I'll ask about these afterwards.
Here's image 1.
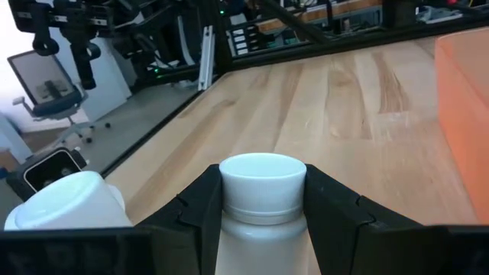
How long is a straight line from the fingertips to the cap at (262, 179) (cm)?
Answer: 2.1 cm in a straight line.
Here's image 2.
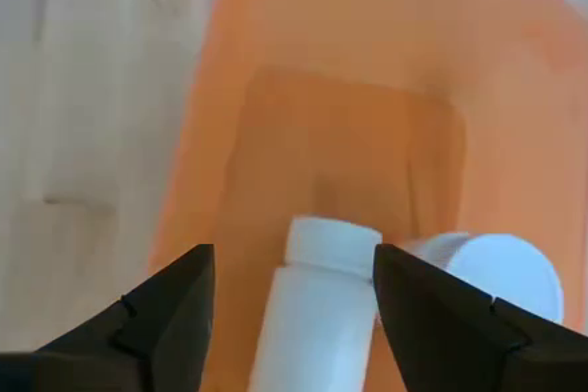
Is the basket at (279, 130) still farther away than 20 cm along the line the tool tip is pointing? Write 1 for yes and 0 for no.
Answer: 0
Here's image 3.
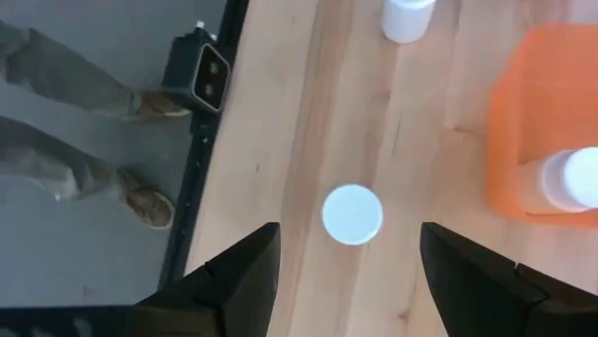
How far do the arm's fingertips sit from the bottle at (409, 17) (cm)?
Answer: About 20.6 cm from the bottle at (409, 17).
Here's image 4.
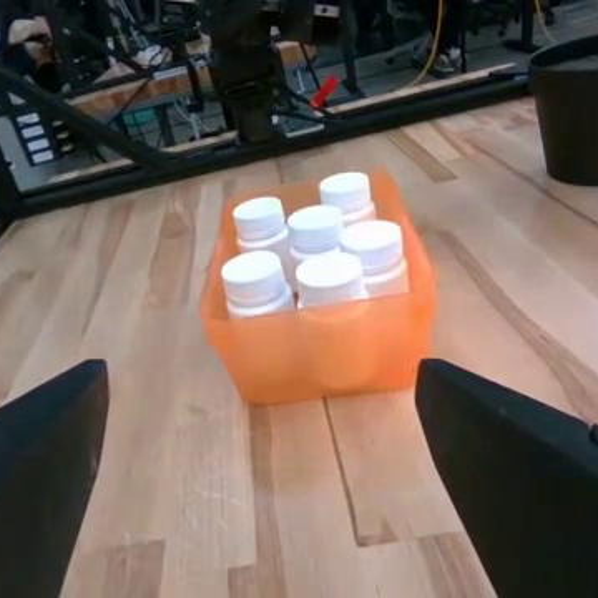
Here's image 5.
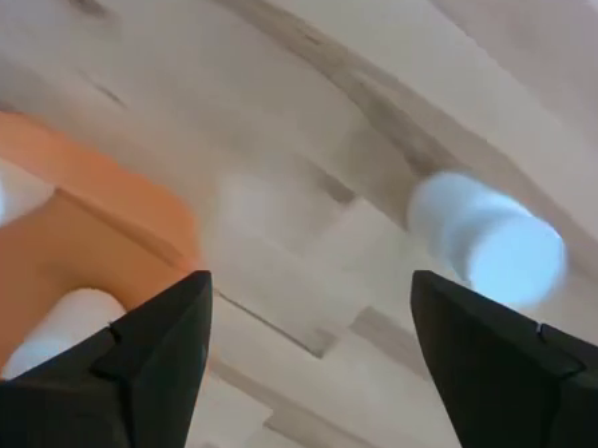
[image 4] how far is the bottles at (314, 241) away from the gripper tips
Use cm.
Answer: About 21.5 cm straight-line.
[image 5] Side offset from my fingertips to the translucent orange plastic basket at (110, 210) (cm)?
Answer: Around 9.8 cm left.
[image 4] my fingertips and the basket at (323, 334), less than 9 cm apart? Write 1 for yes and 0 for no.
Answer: 0
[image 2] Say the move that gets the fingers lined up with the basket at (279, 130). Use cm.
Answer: Move 0.2 cm left and 1.3 cm up to align with the basket at (279, 130).
